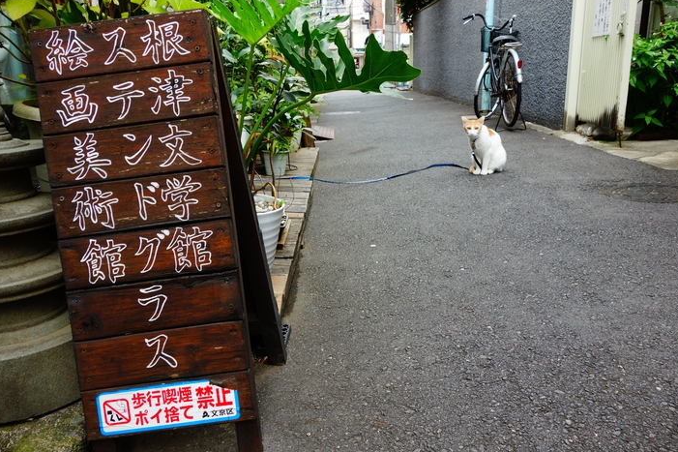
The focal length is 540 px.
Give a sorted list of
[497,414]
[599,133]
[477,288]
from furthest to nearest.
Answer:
[599,133], [477,288], [497,414]

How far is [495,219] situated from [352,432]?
2625 mm

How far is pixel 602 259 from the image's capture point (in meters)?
3.21

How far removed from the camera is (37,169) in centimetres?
255

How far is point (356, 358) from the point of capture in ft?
7.74

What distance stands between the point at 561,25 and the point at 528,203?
449 centimetres

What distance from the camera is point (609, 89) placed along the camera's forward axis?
652cm

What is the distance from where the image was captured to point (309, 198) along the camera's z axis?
4734mm

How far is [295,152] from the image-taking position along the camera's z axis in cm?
673

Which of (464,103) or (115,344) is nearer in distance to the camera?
(115,344)

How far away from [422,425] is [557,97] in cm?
699

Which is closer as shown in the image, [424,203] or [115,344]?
[115,344]

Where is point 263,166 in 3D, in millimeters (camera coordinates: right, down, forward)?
(-780, -610, 5564)

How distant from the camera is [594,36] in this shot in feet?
22.6

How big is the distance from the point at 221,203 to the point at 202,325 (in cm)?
39

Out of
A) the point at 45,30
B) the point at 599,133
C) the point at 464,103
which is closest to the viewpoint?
the point at 45,30

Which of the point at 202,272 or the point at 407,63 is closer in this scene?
the point at 202,272

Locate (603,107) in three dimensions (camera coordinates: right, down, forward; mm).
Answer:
(3317, -1482, 6775)

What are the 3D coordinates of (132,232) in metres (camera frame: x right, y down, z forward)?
(-0.63, 0.02, 1.64)

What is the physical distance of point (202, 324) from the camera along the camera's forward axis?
5.58ft

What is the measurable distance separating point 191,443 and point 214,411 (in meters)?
0.26

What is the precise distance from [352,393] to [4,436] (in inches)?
47.8

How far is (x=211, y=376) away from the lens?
5.63 feet
